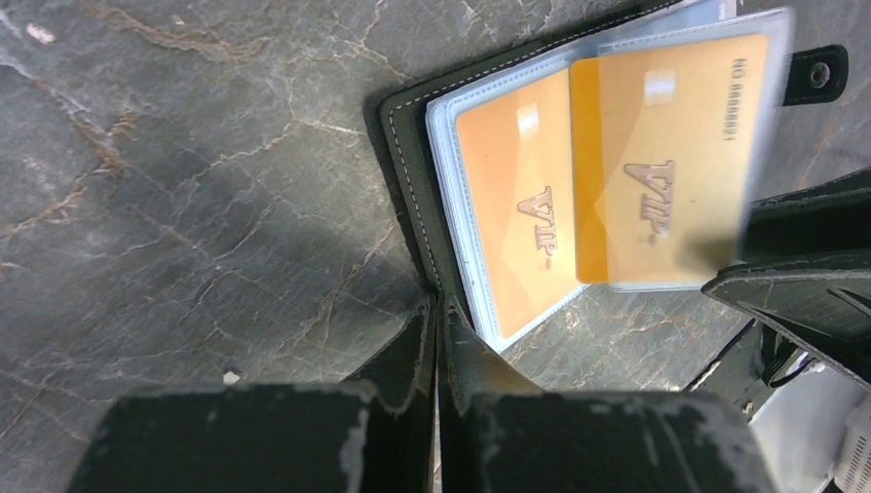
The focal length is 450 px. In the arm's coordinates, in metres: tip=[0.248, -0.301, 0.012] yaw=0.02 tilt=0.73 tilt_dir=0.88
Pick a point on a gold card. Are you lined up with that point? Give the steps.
Gold card: pixel (516, 130)
Spot straight below the gripper: (431, 298)
Offset right in the image ≈ 0.023 m
Offset up in the image ≈ 0.057 m
Image right, in the arm's axes = (cos(yaw), sin(yaw)) = (cos(0.02), sin(0.02)) = (1.000, 0.020)
Image up, in the arm's axes = (-sin(yaw), cos(yaw)) = (-0.020, 1.000)
Move = offset right × image right + offset up × image up = 0.023 × (1.000, 0.020) + 0.057 × (-0.020, 1.000) = (0.022, 0.057) m
New position = tip + move = (0.248, -0.301) + (0.022, 0.057) = (0.270, -0.244) m
Length of the move = √(0.022² + 0.057²) = 0.061 m
Lined up (within 0.02 m)? 0.061 ≥ 0.02, so no
